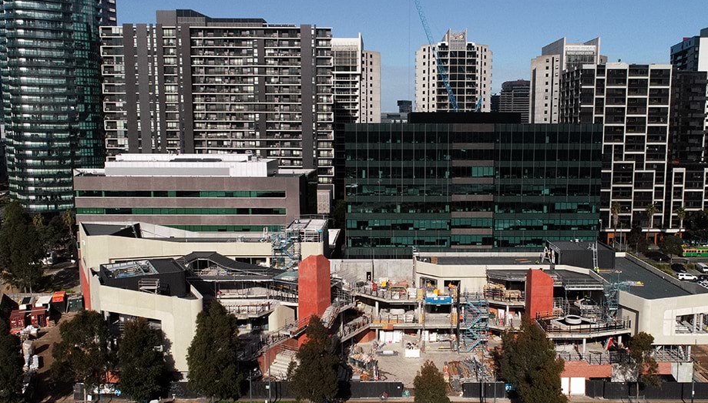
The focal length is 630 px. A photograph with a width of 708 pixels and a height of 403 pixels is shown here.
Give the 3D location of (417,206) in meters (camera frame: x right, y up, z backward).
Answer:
(7.91, -0.59, -78.96)

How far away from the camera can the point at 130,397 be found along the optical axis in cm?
5088

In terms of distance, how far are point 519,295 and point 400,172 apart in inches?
856

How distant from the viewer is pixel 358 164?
257 ft

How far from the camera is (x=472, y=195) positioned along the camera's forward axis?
78936 millimetres

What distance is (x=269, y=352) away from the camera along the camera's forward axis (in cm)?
5583

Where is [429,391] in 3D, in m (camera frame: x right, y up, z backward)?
(5.46, -13.73, -45.45)

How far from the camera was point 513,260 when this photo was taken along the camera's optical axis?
239ft

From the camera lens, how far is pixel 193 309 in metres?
54.5

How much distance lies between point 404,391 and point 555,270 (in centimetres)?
2446

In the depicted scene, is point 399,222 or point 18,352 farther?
point 399,222

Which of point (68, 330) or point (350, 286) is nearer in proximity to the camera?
point (68, 330)

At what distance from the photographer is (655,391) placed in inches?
2052

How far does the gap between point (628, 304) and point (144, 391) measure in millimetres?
43189

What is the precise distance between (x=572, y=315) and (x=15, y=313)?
61741 mm

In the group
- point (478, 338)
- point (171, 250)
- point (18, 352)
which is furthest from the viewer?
point (171, 250)

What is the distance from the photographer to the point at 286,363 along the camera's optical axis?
5601 centimetres

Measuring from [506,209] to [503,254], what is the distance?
5915mm

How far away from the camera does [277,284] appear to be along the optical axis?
222ft

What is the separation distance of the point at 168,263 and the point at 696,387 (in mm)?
50110

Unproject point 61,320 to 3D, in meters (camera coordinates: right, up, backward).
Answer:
(-34.95, -14.28, -76.03)

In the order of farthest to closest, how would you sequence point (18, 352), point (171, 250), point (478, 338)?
point (171, 250), point (478, 338), point (18, 352)

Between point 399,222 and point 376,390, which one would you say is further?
point 399,222
